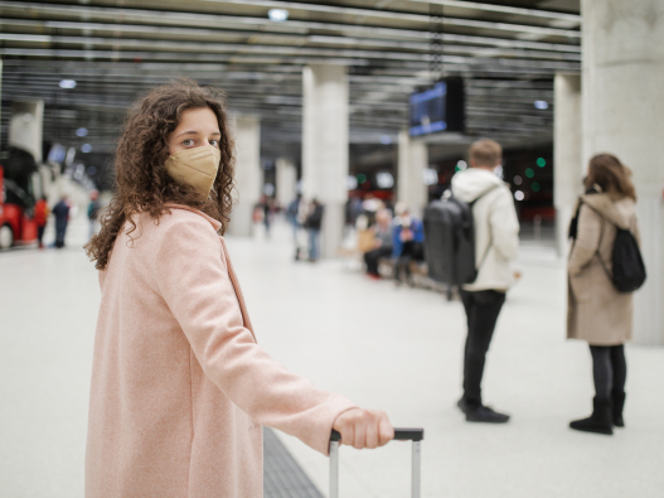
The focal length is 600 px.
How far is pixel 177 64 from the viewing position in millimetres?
17967

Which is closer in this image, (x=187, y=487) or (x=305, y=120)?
(x=187, y=487)

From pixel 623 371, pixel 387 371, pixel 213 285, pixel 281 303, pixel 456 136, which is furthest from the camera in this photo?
pixel 456 136

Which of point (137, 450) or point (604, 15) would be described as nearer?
point (137, 450)

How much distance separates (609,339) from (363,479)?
1.89m

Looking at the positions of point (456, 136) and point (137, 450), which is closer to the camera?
point (137, 450)

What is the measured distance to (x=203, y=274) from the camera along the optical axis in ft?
4.34

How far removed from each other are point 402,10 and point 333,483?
12759 mm

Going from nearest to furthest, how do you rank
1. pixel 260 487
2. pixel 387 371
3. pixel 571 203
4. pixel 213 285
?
pixel 213 285, pixel 260 487, pixel 387 371, pixel 571 203

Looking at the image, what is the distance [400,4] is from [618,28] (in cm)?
690

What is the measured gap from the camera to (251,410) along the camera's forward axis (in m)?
1.20

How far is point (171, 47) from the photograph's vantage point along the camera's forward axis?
15940 mm

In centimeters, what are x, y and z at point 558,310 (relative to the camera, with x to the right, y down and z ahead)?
(335, 91, 875)

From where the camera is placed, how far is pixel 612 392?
404cm

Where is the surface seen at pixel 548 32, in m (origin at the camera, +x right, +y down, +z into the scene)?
(5.03, -5.03, 13.76)

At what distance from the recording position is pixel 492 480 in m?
3.20

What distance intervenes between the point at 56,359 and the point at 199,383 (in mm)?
5009

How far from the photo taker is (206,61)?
1766 centimetres

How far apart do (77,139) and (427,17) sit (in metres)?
35.7

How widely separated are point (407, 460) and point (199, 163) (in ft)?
8.55

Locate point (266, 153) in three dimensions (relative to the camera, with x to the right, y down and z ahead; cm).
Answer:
(-582, -850, 5290)

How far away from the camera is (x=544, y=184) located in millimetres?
43634

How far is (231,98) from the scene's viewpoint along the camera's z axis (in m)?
24.9
